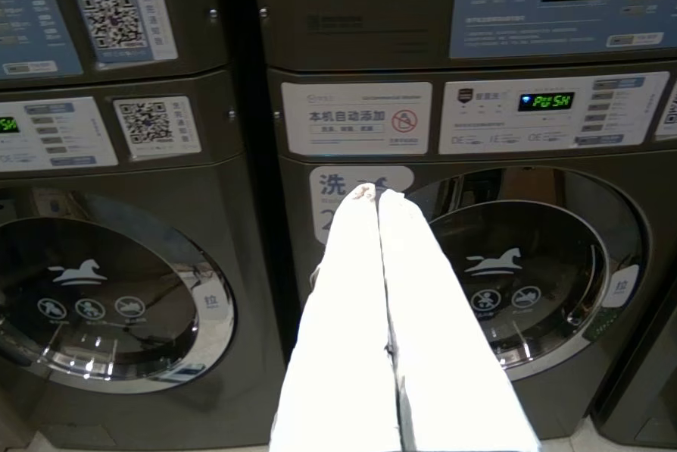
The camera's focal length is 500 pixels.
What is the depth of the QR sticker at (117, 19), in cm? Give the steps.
Actual size ≈ 6.3 cm
Endpoints: (88, 28), (138, 14)
Apparent size = √((138 - 88)² + (28 - 14)²) = 52 px
Depth = focal length · actual size / apparent size = 500 · 6.3 / 52 = 60.6 cm
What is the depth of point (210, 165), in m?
0.725
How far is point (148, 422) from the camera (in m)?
1.194
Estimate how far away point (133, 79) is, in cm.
62.9
